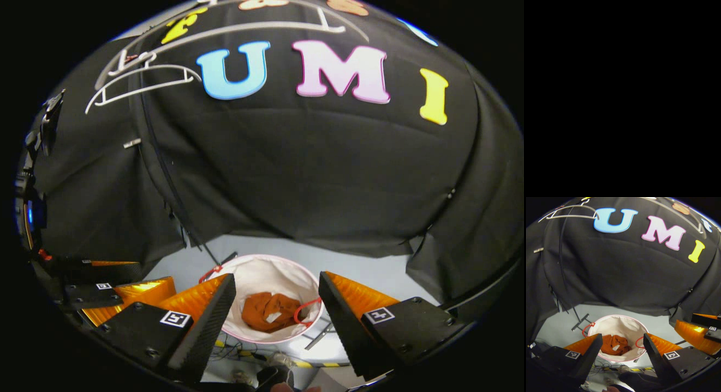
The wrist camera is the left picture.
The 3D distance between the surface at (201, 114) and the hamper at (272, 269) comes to 791 mm.
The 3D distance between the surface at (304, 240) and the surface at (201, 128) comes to 912 mm.
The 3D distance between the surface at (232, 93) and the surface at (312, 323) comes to 904 mm.
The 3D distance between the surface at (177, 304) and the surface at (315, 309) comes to 423 mm.
